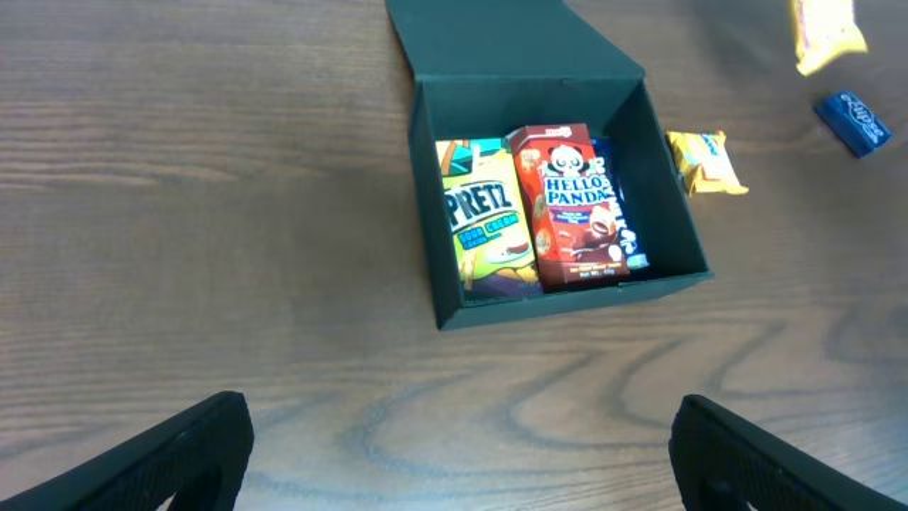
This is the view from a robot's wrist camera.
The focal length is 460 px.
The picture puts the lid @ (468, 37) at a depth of 16.2 inches.
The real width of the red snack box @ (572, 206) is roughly 3.0 inches.
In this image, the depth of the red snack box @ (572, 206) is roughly 14.7 inches.
